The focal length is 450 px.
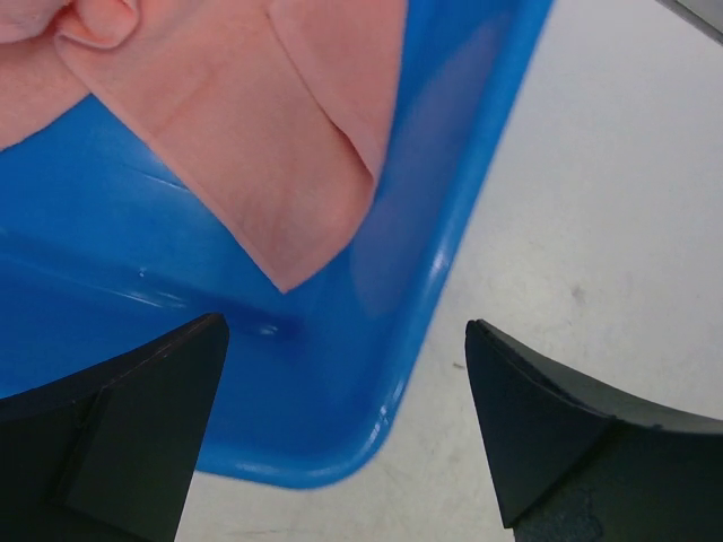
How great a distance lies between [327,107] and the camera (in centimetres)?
30.5

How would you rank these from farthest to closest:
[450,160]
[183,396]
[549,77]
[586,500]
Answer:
1. [549,77]
2. [450,160]
3. [183,396]
4. [586,500]

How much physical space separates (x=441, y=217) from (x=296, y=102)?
0.15m

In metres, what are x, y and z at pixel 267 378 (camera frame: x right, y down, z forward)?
(-0.058, 0.065, 0.281)

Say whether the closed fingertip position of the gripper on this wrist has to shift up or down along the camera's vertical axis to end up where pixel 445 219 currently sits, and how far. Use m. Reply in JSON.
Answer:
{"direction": "up", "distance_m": 0.045}

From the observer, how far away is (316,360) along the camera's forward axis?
298 millimetres

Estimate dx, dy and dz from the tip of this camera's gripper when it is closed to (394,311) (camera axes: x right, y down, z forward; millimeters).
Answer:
(24, 1, 83)

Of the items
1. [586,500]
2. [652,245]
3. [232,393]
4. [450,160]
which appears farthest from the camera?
[652,245]

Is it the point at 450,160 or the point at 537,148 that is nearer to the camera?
the point at 450,160

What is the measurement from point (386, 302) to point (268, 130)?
15.1cm

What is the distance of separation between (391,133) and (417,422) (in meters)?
0.23

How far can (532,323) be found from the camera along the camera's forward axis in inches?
15.35

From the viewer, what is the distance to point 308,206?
0.32m

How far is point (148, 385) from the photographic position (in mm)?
97

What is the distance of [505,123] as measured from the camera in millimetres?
223

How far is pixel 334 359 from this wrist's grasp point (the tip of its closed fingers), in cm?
13.5

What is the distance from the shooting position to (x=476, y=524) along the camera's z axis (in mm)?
404

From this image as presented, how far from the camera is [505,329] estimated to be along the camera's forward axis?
1.260ft

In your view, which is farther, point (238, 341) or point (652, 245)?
point (652, 245)

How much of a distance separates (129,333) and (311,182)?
0.506ft

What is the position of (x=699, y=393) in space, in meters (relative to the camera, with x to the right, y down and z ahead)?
(0.351, 0.121, 0.452)

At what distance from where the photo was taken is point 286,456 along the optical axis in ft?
0.72

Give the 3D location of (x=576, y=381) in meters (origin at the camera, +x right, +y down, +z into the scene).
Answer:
(0.045, 0.022, 0.091)

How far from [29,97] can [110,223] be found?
3.36 inches

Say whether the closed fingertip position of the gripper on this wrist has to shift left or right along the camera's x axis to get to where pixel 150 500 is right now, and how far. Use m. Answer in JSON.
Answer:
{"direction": "left", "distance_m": 0.042}

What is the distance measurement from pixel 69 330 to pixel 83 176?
0.10m

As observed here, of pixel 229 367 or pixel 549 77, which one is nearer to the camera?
pixel 229 367
